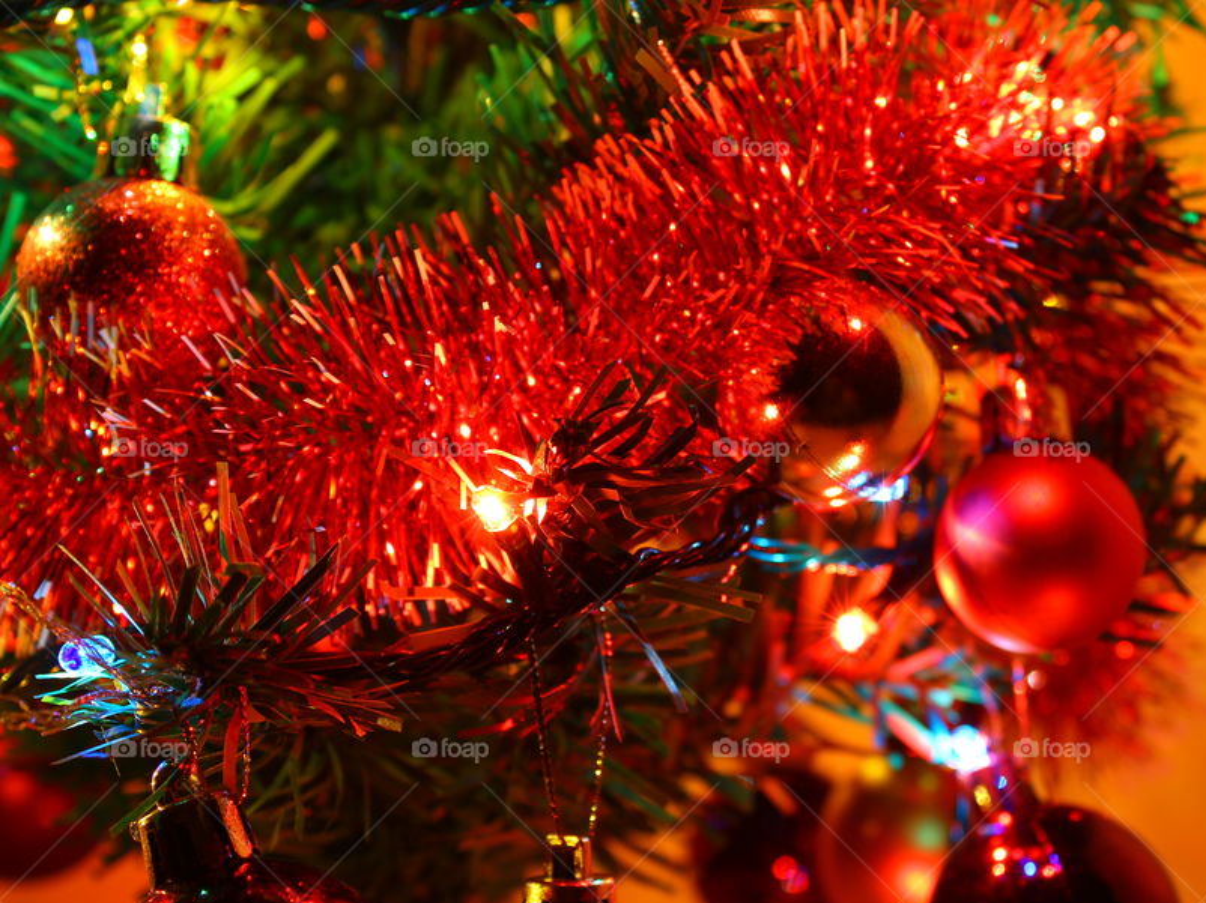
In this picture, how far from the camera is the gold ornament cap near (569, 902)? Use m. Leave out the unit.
0.305
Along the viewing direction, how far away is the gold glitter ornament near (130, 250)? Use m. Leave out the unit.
0.344
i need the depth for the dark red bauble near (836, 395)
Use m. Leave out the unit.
0.338
